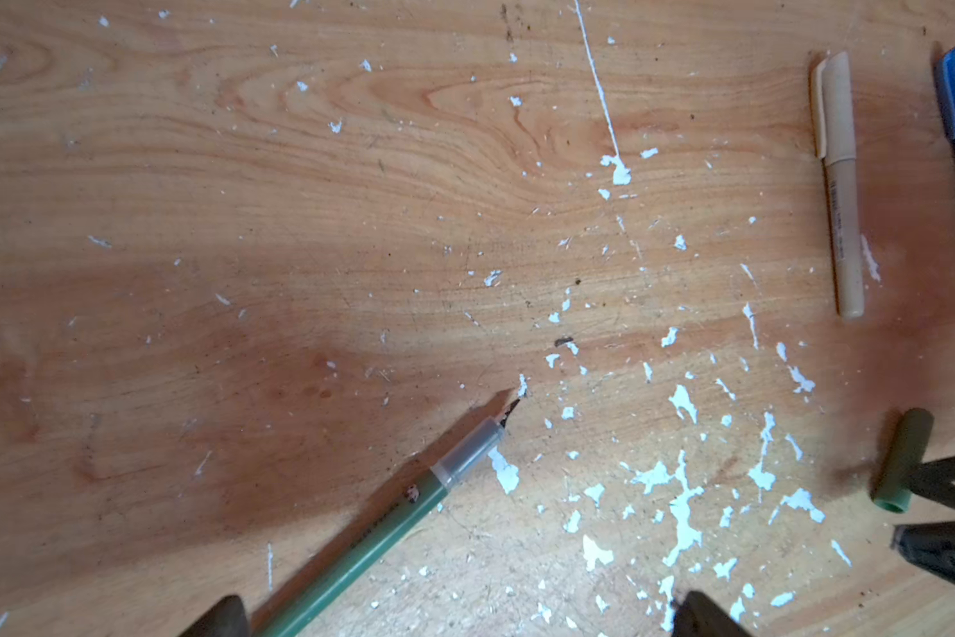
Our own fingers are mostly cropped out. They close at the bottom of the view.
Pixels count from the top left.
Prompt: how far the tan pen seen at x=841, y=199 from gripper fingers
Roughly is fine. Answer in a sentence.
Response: Measured at the fingertips, my distance to the tan pen seen at x=841, y=199 is 29 cm.

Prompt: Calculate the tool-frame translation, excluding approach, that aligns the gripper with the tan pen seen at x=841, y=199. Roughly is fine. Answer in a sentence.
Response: It's 22 cm right and 6 cm up in the gripper's frame.

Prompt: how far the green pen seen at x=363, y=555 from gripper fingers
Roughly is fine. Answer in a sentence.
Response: Measured at the fingertips, my distance to the green pen seen at x=363, y=555 is 7 cm.

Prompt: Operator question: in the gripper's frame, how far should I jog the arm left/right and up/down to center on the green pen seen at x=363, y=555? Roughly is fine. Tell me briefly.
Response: Go 3 cm left and 3 cm down.

